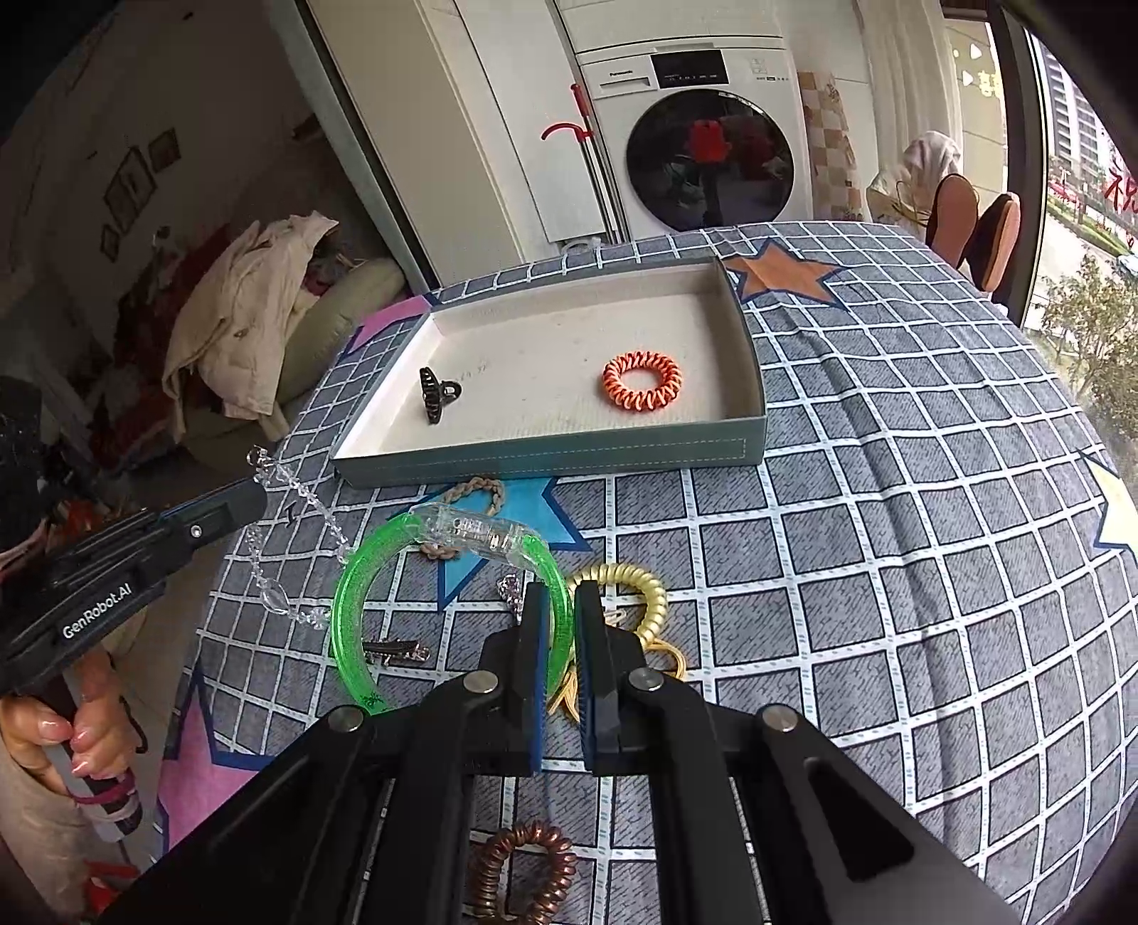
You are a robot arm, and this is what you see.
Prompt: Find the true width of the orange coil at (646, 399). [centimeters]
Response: Approx. 5.1 centimeters

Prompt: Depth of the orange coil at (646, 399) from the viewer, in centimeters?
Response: Approx. 26.6 centimeters

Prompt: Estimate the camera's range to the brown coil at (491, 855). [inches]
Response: Approx. 4.9 inches

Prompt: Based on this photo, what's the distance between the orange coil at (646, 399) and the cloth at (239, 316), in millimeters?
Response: Approx. 1154 millimeters

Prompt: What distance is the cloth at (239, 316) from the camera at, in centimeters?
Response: Approx. 87.1 centimeters

